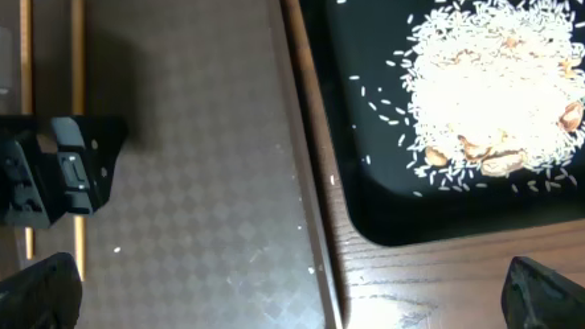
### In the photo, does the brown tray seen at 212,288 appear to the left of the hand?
yes

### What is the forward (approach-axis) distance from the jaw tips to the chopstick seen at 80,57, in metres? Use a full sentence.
For the fingertips to be even with the chopstick seen at 80,57, the arm must advance 0.281 m.

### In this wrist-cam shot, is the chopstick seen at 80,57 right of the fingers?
no

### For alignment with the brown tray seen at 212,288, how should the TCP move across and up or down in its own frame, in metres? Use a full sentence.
To center the brown tray seen at 212,288 on the tool axis, the gripper moves 0.058 m left and 0.175 m down.

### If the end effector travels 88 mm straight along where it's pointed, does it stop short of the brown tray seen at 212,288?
yes

